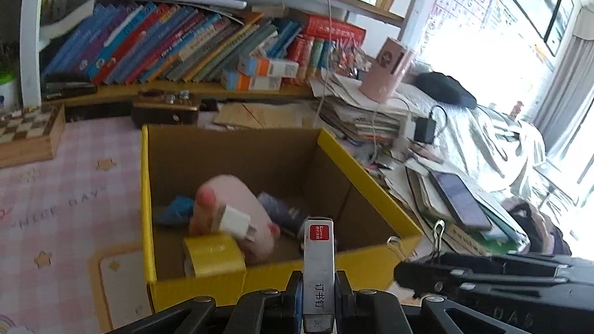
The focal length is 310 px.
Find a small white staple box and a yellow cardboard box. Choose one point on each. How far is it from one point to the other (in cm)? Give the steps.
Small white staple box: pixel (318, 269), depth ≈ 12.3 cm
Yellow cardboard box: pixel (197, 285), depth ≈ 17.9 cm
Difference across the image ≈ 8.0 cm
Depth difference = 17.9 - 12.3 = 5.6 cm
Total distance = √(difference across the image² + depth difference²) = √(8.0² + 5.6²) = 9.8 cm
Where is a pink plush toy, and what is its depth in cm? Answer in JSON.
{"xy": [233, 204], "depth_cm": 31.2}
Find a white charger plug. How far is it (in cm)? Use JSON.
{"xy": [238, 224], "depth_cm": 28.7}
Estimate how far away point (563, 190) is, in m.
1.610
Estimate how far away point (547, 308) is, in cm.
9.7
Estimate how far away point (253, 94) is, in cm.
70.1
